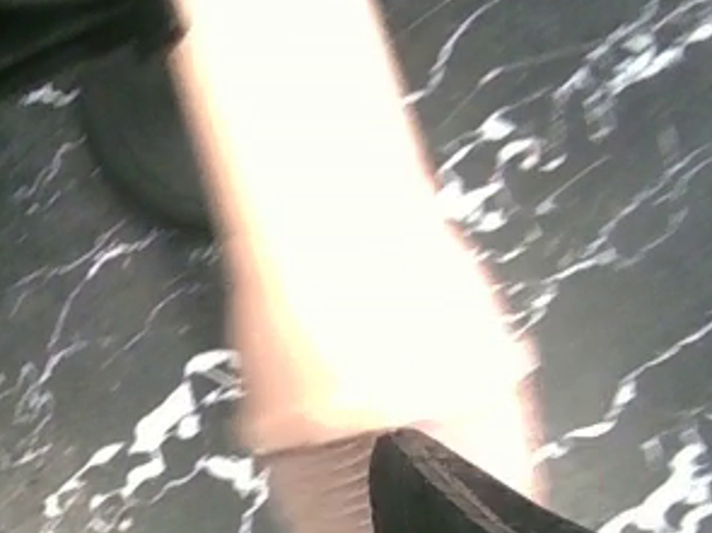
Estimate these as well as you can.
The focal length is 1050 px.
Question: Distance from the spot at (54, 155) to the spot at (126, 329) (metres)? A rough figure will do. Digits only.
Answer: 0.07

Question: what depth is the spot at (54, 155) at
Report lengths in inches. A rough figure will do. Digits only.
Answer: 15

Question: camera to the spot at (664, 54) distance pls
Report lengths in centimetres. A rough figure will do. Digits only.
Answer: 41

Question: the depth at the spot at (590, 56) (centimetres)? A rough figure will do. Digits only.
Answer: 41

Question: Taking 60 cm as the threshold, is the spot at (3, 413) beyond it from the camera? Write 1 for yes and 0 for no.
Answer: 0

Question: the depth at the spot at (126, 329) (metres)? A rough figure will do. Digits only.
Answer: 0.38

